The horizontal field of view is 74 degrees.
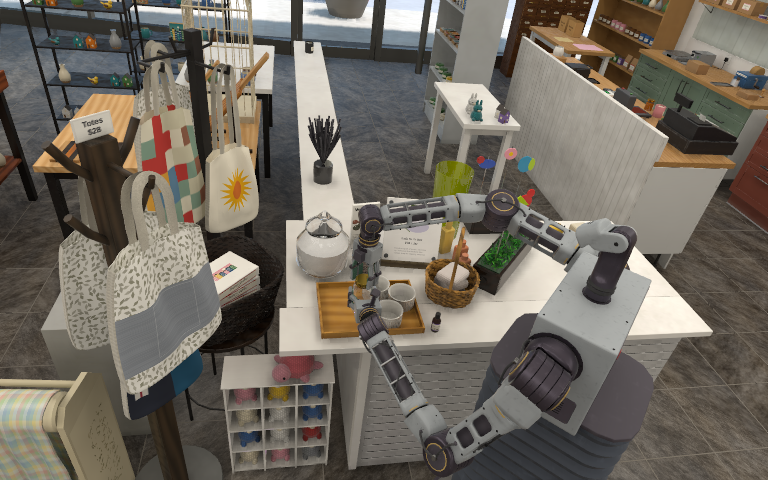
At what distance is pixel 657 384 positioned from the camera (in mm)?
2955

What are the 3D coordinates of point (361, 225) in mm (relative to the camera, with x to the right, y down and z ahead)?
(-67, -43, 1517)

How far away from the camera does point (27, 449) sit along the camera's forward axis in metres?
1.580

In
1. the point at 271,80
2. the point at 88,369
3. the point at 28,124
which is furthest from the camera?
the point at 28,124

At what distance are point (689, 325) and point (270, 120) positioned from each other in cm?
430.3

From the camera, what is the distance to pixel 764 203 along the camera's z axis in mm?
4525

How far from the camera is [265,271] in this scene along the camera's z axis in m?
2.255

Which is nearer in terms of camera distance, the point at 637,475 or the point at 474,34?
the point at 637,475

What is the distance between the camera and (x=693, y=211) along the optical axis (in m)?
3.623

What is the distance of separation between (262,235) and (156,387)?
7.079ft

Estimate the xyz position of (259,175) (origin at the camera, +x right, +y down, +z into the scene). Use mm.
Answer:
(-1016, -527, 4150)

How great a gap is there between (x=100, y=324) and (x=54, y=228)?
2.399m

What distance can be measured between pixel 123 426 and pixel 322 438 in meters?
0.910

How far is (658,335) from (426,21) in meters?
5.941

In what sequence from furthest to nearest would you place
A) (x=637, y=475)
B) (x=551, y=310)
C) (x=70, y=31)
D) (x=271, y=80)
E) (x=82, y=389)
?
1. (x=70, y=31)
2. (x=271, y=80)
3. (x=637, y=475)
4. (x=82, y=389)
5. (x=551, y=310)

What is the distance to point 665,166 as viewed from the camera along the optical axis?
334.5 centimetres

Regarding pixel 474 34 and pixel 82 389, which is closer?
pixel 82 389

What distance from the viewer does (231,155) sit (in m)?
2.232

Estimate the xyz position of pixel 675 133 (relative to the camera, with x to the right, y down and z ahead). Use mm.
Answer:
(2025, -740, 3532)

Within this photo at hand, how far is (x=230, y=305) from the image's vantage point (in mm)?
1928

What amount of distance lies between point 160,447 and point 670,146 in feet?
11.781

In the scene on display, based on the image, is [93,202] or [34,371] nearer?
[93,202]

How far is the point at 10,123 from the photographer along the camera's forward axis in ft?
11.243
